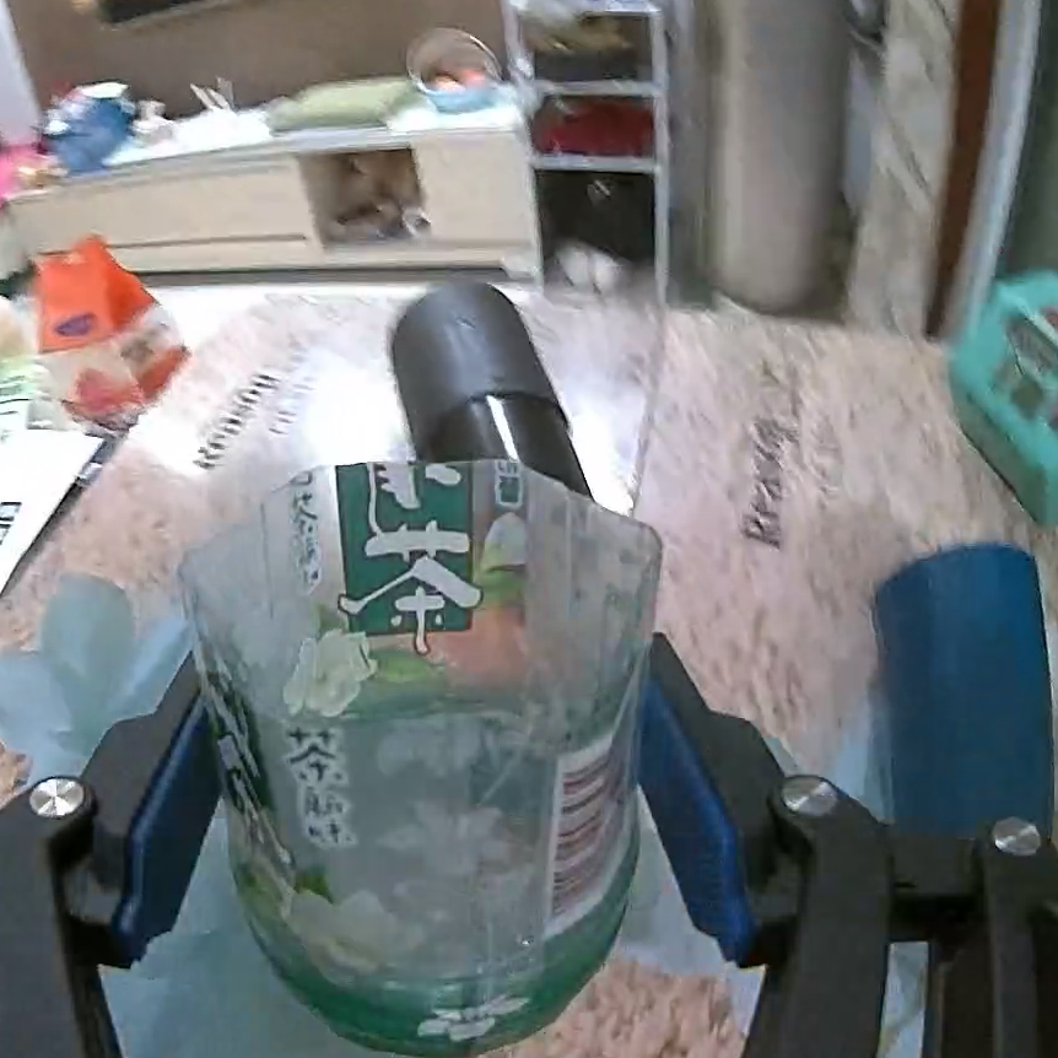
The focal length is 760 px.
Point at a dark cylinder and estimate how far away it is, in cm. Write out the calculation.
Position in the image: (476, 390)
Endpoints: (407, 423), (549, 379)
Size in the image = √((549 - 407)² + (423 - 379)²) = 149 px
Actual size ≈ 6.3 cm
Depth = focal length × actual size / size in the image = 760 × 6.3 / 149 = 32.1 cm
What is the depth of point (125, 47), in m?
2.060
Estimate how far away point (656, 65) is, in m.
1.372
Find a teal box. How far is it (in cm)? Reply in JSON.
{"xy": [1056, 397], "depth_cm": 25.7}
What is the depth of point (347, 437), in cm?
41.1
